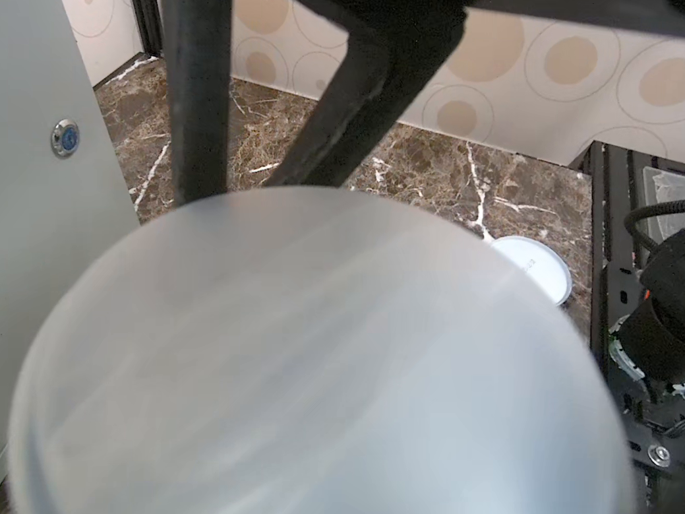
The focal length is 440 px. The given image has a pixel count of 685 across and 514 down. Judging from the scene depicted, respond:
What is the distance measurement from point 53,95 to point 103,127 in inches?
2.21

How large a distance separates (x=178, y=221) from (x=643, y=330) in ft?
1.422

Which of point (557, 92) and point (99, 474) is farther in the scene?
point (557, 92)

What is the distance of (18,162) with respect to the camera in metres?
0.267

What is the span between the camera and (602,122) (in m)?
0.634

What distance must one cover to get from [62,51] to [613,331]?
0.507 m

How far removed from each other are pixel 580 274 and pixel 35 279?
516 mm

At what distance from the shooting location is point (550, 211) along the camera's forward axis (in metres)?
0.557

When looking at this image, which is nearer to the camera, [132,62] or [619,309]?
[619,309]

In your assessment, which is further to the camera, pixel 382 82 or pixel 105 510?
pixel 382 82

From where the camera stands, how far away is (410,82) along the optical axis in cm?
9.8

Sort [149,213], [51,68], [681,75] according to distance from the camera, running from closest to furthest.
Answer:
[51,68] < [149,213] < [681,75]

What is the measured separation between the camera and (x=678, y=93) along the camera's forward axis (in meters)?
0.584

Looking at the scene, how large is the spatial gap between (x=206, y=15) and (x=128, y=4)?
0.794 metres

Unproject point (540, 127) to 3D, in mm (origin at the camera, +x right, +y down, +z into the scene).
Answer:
(280, -175, 663)

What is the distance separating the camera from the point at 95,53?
0.658m

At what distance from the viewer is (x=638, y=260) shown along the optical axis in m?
0.507

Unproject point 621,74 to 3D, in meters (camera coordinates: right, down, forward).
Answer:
(0.346, -0.214, 0.588)

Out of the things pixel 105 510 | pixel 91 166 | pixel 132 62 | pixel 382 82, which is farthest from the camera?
pixel 132 62

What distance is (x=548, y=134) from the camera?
66.8cm

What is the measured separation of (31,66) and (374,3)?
0.907ft

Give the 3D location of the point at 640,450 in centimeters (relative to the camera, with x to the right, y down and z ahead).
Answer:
(23.1, 14.2, 37.9)

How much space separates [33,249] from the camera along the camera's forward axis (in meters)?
0.298
